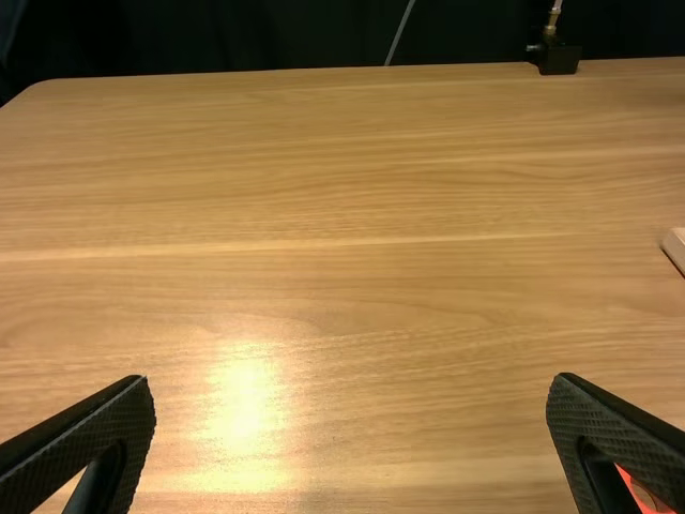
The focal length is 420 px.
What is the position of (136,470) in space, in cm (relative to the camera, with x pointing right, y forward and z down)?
(-3.7, 7.4, 3.8)

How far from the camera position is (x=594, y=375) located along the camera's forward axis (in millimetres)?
228

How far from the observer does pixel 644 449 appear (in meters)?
0.060

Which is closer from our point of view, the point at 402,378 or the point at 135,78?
the point at 402,378

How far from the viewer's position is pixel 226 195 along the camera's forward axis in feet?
1.177

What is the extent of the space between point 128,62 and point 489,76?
575 mm

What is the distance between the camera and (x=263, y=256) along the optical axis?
30.3 centimetres

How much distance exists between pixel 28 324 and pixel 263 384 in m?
0.163

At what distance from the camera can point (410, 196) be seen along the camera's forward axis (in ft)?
1.152

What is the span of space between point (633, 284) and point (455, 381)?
14.8cm

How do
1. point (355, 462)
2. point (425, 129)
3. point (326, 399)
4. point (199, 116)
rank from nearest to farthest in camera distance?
point (355, 462) → point (326, 399) → point (425, 129) → point (199, 116)

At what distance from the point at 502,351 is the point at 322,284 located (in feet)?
0.391

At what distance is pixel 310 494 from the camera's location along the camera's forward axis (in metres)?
0.189

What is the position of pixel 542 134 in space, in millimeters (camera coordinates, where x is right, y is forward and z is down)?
(199, 423, -123)

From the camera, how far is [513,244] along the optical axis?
1.004 feet

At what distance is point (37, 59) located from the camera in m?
0.597

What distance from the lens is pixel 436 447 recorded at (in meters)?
0.203

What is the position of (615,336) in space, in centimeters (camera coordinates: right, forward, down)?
(16.0, 24.5, 4.8)

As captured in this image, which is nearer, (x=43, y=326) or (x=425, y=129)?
(x=43, y=326)

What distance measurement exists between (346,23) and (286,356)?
1.950 ft

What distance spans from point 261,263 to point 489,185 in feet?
0.671

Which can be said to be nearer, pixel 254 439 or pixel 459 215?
pixel 254 439

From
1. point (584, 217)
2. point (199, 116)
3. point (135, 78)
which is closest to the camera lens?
point (584, 217)
